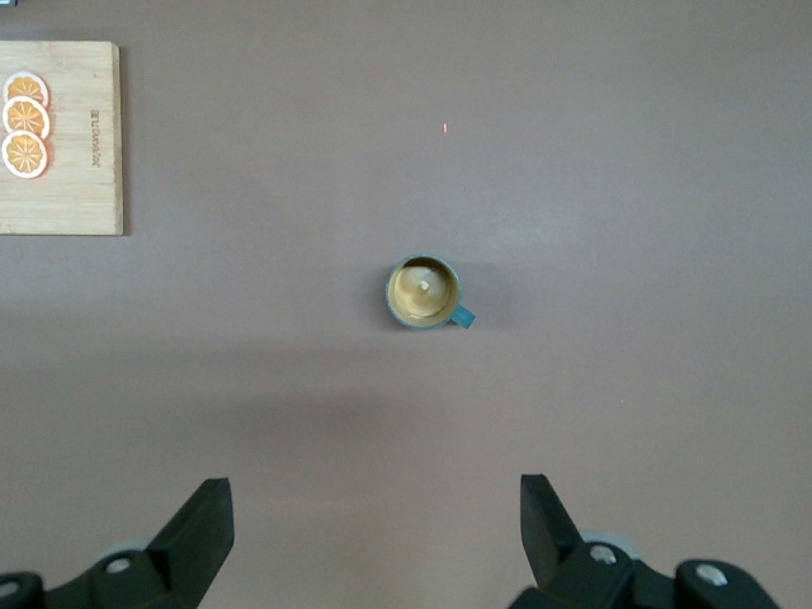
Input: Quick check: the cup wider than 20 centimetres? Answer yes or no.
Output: no
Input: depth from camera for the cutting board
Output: It's about 60.8 centimetres away.
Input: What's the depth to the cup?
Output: 61.3 centimetres, roughly.
